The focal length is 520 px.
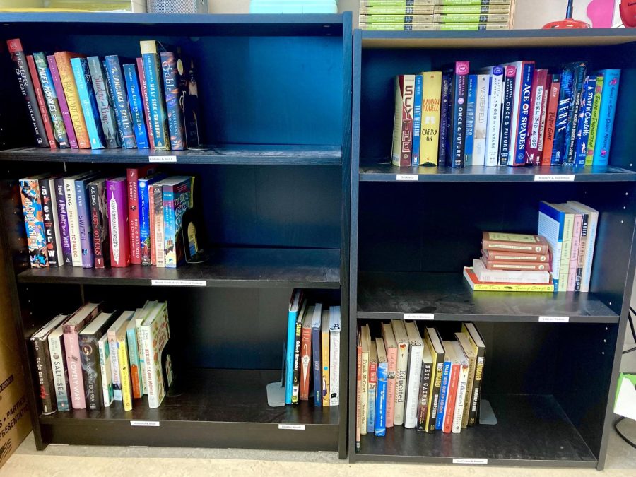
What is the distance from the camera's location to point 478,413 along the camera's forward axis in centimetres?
184

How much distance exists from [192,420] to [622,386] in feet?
4.60

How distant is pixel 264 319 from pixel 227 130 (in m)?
0.72

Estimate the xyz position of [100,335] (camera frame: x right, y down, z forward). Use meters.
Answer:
(-0.73, 0.33, 1.76)

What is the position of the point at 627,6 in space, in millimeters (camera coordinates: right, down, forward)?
(868, -649, 1461)

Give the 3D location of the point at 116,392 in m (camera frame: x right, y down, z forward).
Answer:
(-0.71, 0.54, 1.83)

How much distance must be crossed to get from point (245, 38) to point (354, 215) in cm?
73

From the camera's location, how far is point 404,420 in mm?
1831

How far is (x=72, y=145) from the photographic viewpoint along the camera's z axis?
167 cm

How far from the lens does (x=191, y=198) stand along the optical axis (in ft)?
5.93

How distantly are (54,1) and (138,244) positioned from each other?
791 millimetres

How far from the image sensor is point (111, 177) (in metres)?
1.74

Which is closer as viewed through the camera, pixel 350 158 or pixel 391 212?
pixel 350 158

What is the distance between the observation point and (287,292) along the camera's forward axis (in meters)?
1.99

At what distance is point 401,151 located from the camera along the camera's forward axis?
5.29 feet

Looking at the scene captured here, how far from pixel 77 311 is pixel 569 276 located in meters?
1.67

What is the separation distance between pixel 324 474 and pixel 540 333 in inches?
38.2

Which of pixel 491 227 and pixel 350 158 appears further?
pixel 491 227

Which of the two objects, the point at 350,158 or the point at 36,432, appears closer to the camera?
the point at 350,158

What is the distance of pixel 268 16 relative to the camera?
4.61 ft

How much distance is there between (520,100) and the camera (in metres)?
1.57
